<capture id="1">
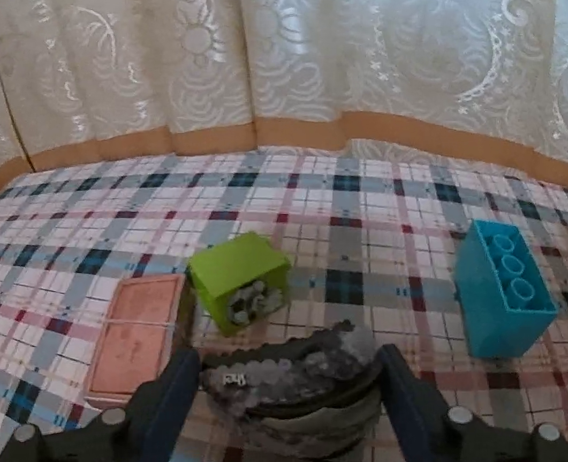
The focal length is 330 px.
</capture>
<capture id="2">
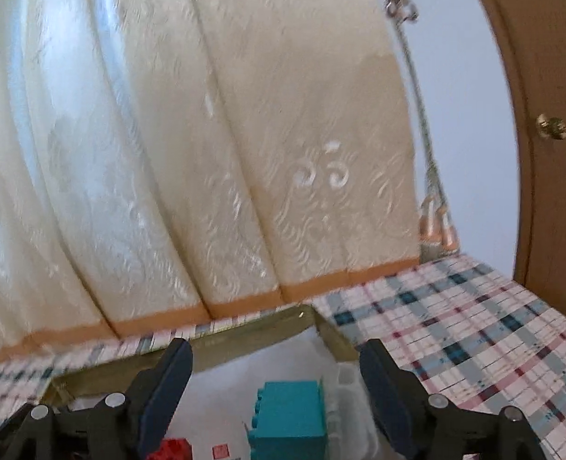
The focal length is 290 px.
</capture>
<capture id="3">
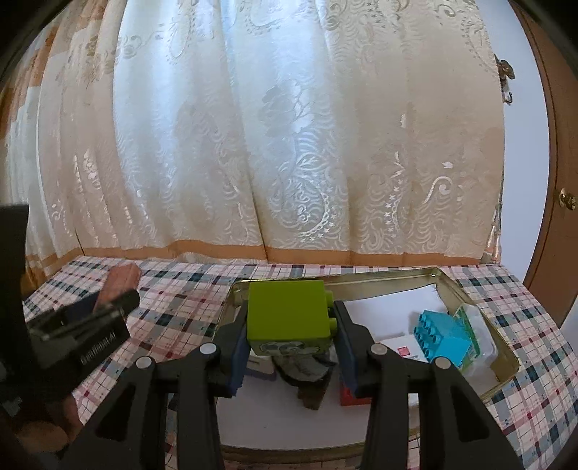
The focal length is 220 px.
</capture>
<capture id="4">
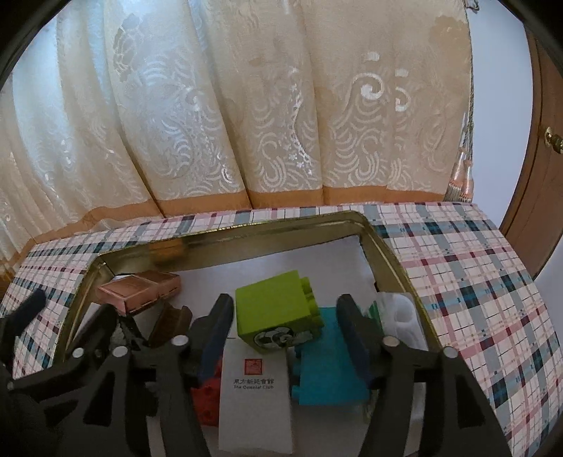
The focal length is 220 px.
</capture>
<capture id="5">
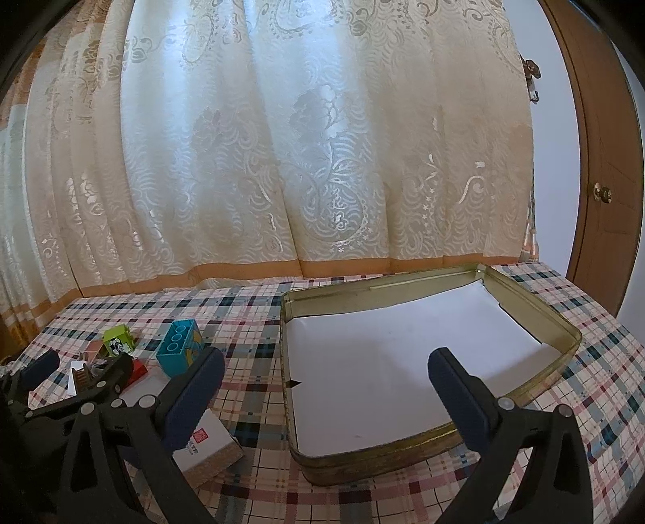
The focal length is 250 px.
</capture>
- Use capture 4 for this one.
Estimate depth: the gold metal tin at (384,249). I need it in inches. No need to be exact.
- 6 inches.
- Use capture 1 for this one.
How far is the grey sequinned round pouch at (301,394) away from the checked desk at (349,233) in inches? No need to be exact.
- ~5 inches
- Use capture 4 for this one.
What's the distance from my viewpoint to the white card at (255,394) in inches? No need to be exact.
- The depth is 4 inches.
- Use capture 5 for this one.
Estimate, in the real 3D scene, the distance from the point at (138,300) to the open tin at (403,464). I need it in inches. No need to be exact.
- Roughly 20 inches.
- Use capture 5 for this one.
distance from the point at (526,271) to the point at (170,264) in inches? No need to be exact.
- Approximately 27 inches.
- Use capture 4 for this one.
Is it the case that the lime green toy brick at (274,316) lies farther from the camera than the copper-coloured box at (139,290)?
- nope
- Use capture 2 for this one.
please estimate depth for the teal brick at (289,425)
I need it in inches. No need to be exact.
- Looks like 5 inches.
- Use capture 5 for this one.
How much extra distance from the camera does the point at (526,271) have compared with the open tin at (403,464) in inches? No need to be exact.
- The gap is 10 inches.
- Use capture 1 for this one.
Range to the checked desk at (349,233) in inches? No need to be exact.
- Roughly 8 inches from the viewpoint.
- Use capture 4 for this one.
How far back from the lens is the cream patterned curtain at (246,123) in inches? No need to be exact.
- 8 inches, roughly.
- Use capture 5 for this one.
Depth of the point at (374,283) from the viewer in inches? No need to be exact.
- 12 inches from the camera.
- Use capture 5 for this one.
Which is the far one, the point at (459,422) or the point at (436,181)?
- It's the point at (436,181).
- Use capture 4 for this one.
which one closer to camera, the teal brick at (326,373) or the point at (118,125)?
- The teal brick at (326,373), I think.
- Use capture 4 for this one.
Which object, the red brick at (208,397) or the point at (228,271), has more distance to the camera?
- The point at (228,271) is deeper.
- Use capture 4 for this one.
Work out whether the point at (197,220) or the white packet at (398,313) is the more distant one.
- I think the point at (197,220).
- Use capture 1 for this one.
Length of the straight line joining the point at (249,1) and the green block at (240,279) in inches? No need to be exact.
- About 8 inches apart.
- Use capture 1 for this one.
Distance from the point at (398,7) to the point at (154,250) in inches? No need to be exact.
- Just about 11 inches.
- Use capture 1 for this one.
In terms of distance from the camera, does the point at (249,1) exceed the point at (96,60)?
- nope
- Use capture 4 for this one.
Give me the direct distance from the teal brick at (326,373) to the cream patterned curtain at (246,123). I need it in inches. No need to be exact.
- My estimate is 9 inches.
